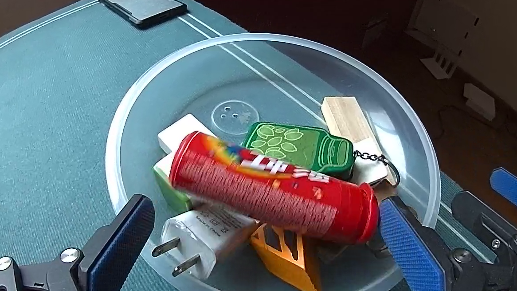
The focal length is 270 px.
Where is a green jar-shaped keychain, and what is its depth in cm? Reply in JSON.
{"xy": [295, 147], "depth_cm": 15.2}
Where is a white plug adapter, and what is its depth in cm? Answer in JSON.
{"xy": [197, 238], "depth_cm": 10.8}
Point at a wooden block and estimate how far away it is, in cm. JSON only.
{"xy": [348, 114], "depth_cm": 21.5}
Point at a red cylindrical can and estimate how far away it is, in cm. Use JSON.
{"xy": [277, 185], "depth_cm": 11.2}
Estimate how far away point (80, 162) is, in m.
0.167
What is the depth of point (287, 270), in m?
0.116
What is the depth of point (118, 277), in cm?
6.9
